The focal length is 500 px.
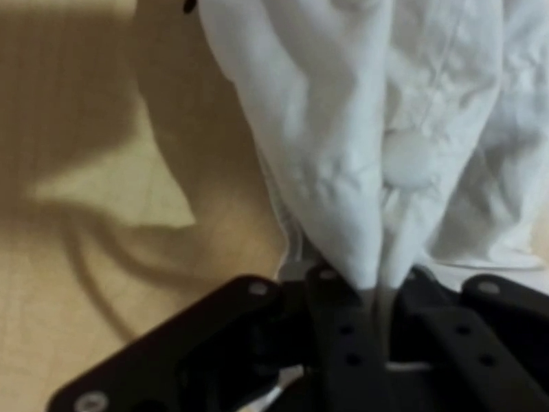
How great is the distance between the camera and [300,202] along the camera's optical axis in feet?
0.40

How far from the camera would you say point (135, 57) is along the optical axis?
162 millimetres

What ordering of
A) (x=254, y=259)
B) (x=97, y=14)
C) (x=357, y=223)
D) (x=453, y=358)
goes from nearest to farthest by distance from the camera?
(x=453, y=358)
(x=357, y=223)
(x=97, y=14)
(x=254, y=259)

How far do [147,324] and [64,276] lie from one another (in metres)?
0.03

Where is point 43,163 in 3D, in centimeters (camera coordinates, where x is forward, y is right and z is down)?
(16.8, -7.8, -1.4)

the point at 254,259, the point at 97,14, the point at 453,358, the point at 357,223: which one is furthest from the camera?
the point at 254,259

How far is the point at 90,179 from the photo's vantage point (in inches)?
6.68

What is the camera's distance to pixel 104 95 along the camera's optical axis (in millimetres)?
164

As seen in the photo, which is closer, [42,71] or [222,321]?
[222,321]

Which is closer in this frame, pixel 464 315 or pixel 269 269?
pixel 464 315

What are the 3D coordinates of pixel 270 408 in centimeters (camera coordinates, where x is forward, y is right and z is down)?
(8.8, -0.1, 3.5)

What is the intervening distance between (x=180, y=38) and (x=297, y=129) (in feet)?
0.22

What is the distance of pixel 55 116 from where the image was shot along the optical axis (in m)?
0.16

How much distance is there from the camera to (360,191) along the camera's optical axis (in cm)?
11.6

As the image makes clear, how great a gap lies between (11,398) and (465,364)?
169 millimetres

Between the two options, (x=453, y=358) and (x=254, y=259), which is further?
(x=254, y=259)

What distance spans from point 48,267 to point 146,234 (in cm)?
3.7

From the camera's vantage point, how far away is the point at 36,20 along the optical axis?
0.16 m

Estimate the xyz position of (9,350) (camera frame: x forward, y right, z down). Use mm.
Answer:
(181, -98, 53)

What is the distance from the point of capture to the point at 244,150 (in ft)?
0.56

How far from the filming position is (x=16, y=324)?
179 millimetres

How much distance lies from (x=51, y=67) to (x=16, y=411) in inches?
5.06

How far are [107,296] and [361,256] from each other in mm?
102
